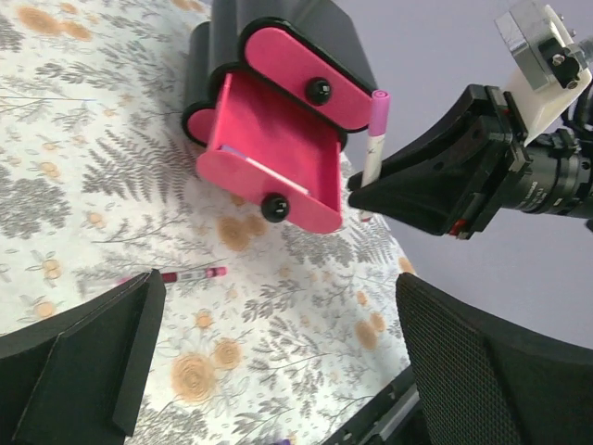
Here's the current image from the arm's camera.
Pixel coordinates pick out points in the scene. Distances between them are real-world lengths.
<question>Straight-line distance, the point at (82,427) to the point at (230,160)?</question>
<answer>Roughly 30.4 cm.</answer>
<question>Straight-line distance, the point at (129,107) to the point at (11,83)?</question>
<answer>Roughly 11.5 cm.</answer>
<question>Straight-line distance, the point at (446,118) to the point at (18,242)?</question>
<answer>Roughly 33.5 cm.</answer>
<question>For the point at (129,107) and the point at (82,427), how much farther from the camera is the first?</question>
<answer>That's about 36.1 cm.</answer>
